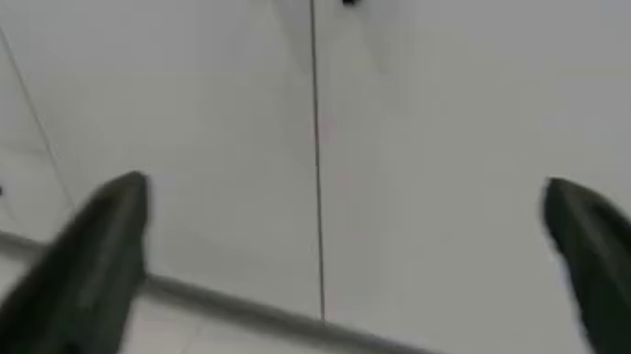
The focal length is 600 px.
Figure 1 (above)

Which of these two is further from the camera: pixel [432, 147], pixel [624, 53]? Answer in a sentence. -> Between pixel [624, 53] and pixel [432, 147], the one that lies farther from the camera is pixel [432, 147].
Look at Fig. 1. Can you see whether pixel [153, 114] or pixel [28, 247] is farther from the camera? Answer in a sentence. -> Seen from the camera, of pixel [153, 114] and pixel [28, 247] the further one is pixel [28, 247].
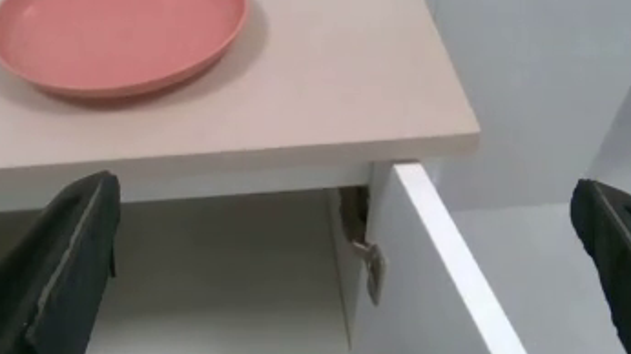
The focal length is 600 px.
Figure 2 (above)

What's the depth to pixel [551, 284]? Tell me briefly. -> The camera sees pixel [551, 284] at a depth of 115.3 centimeters.
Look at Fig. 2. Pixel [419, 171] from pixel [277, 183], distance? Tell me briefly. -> The distance from pixel [419, 171] to pixel [277, 183] is 9.1 centimeters.
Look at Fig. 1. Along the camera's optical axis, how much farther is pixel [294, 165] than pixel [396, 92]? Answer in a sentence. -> From the camera, pixel [294, 165] is more distant than pixel [396, 92] by 9.9 centimeters.
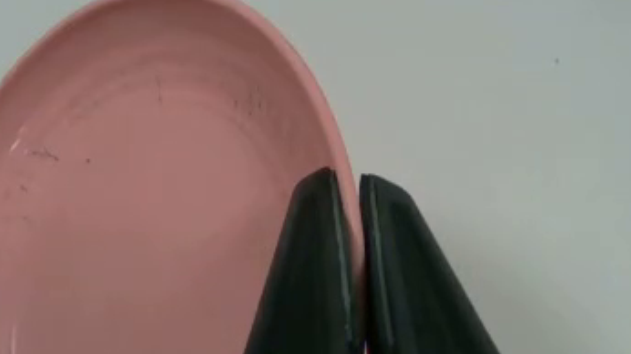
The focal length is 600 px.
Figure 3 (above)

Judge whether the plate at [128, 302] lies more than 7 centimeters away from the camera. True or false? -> True
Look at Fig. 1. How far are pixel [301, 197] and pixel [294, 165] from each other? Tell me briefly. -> Going straight from pixel [301, 197] to pixel [294, 165] covers 4.8 centimeters.
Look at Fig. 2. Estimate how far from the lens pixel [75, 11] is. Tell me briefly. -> Along the camera's viewing axis, pixel [75, 11] is 42.0 centimeters out.
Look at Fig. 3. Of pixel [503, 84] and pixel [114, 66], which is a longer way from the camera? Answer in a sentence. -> Ranking pixel [503, 84] and pixel [114, 66] by depth, the farther comes out as pixel [503, 84].
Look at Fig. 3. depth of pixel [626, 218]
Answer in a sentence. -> The estimated depth of pixel [626, 218] from the camera is 33.4 centimeters.
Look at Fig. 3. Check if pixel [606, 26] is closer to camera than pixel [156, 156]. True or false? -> False
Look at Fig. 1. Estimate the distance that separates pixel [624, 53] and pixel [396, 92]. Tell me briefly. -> The Euclidean distance from pixel [624, 53] to pixel [396, 92] measures 18.7 centimeters.
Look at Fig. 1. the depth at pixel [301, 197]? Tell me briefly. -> The image puts pixel [301, 197] at a depth of 68.5 centimeters.
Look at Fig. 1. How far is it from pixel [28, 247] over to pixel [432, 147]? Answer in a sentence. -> A straight line from pixel [28, 247] to pixel [432, 147] would be 80.5 centimeters long.
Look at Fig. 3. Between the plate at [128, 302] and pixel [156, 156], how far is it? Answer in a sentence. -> Going straight from pixel [156, 156] to the plate at [128, 302] covers 4.1 centimeters.
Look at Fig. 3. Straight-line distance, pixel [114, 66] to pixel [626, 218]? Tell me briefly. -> distance from pixel [114, 66] to pixel [626, 218] is roughly 28.6 centimeters
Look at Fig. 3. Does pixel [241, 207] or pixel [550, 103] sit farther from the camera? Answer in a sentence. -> From the camera's viewpoint, the farther of pixel [241, 207] and pixel [550, 103] is pixel [550, 103].
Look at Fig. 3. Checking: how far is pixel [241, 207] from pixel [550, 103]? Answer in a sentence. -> The vector from pixel [241, 207] to pixel [550, 103] has a length of 30.7 centimeters.
